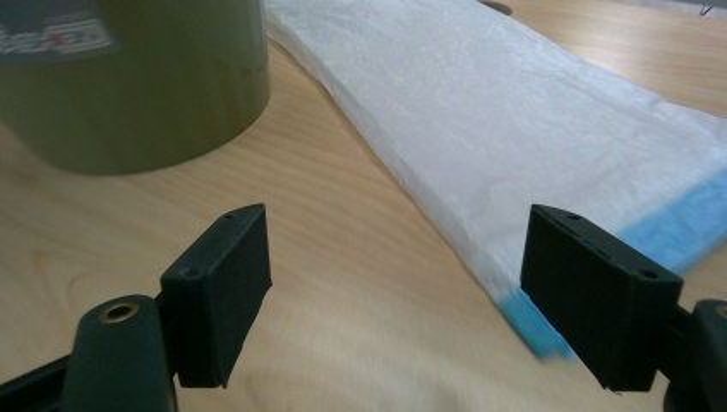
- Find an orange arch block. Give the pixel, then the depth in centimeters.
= Orange arch block not visible
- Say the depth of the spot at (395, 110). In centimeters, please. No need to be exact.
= 26
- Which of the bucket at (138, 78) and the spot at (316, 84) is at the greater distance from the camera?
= spot at (316, 84)
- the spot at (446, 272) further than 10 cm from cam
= Yes
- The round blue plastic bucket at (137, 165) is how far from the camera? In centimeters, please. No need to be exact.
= Not found
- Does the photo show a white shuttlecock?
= No
